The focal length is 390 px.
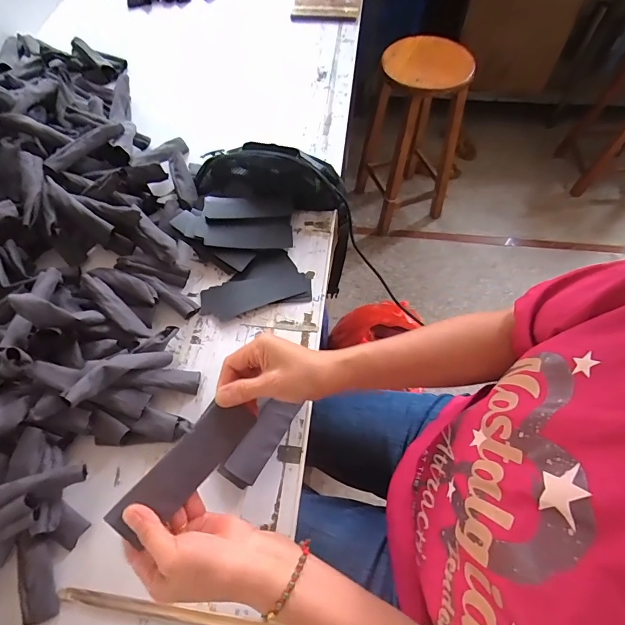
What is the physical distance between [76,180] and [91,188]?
41 millimetres

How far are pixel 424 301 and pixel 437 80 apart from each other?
727mm

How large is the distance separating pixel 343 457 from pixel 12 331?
511 mm

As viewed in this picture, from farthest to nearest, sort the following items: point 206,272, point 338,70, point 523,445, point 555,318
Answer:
1. point 338,70
2. point 206,272
3. point 555,318
4. point 523,445

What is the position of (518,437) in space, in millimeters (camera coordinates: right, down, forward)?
(155, 95, 292)

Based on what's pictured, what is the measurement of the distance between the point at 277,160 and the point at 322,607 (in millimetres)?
609

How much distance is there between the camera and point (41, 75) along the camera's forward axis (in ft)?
2.547

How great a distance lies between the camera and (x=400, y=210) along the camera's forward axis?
1574mm

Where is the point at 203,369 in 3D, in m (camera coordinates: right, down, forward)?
(-0.166, 0.086, 0.591)

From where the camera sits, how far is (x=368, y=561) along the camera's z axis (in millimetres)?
510

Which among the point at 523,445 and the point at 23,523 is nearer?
the point at 523,445

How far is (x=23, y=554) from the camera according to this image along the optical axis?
444mm

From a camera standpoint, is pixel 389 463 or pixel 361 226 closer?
pixel 389 463

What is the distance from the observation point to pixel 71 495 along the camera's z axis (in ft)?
1.670

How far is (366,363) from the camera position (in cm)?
40.7

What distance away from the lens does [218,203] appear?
67.6 centimetres

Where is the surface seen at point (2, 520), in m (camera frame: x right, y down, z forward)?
(-0.353, 0.237, 0.441)

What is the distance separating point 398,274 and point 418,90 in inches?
25.73

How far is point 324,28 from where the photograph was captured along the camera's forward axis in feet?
3.387

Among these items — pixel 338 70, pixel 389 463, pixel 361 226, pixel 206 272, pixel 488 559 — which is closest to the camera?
pixel 488 559

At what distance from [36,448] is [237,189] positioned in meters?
0.503

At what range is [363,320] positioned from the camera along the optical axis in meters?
1.159
